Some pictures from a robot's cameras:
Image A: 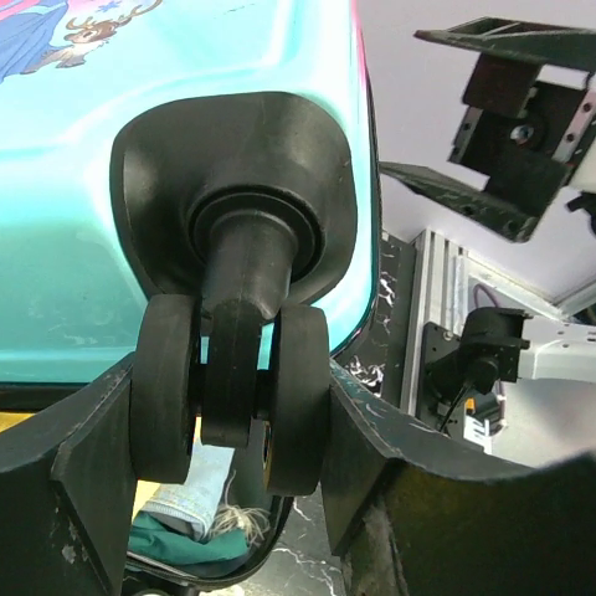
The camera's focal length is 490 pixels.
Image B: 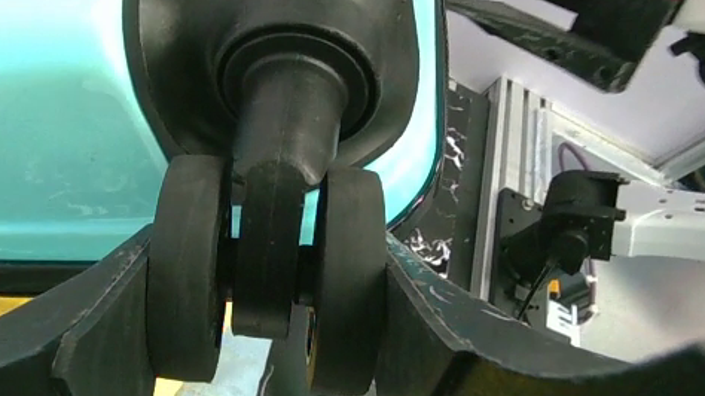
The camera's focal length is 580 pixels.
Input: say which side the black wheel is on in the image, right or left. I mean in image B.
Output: left
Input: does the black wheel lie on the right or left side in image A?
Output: left
